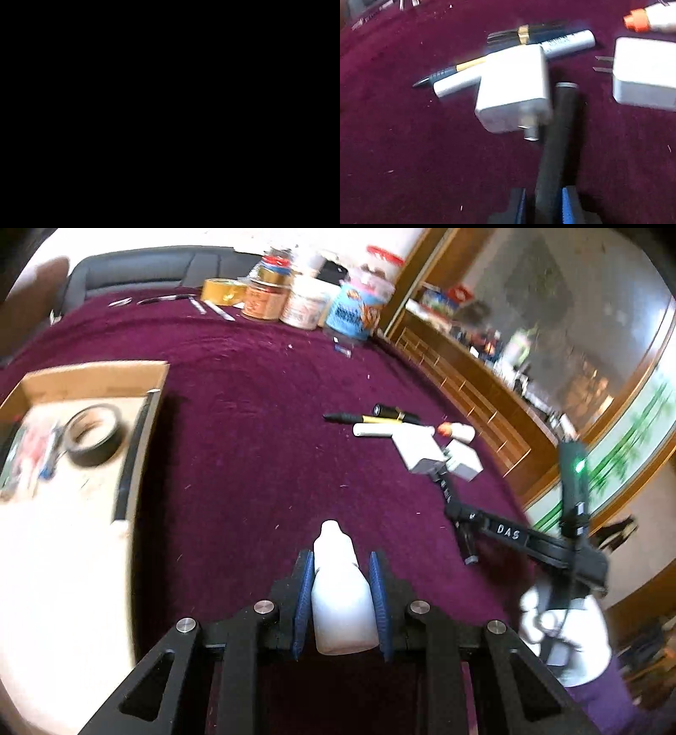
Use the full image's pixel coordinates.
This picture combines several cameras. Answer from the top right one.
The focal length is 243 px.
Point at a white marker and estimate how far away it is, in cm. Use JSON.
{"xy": [567, 42], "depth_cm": 18.5}
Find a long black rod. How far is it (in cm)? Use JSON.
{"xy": [559, 125], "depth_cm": 14.5}
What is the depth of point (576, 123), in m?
0.155
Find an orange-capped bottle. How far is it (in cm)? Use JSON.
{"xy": [668, 17], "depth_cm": 17.2}
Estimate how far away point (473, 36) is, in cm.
25.0
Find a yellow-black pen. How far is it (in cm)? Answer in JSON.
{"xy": [449, 72], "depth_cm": 20.5}
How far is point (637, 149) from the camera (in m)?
0.136
